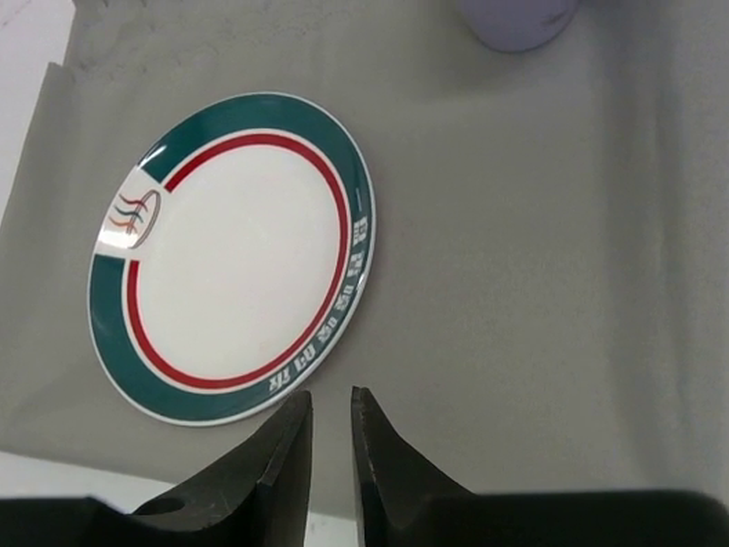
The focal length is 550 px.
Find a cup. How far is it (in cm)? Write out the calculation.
Position in the image: (521, 17)
Endpoints: (467, 24), (568, 24)
Size in the image = 568 - 467 = 101 px
True size ≈ 4.9 cm
Distance from the camera = focal length * true size / size in the image = 550 * 4.9 / 101 = 26.7 cm
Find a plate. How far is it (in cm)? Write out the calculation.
Position in the image: (231, 258)
Endpoints: (142, 410), (320, 108)
Size in the image = sqrt((320 - 142)^2 + (410 - 108)^2) = 351 px
True size ≈ 19.9 cm
Distance from the camera = focal length * true size / size in the image = 550 * 19.9 / 351 = 31.2 cm
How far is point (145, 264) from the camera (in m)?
0.355
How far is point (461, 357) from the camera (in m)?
0.258
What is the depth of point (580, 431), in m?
0.227
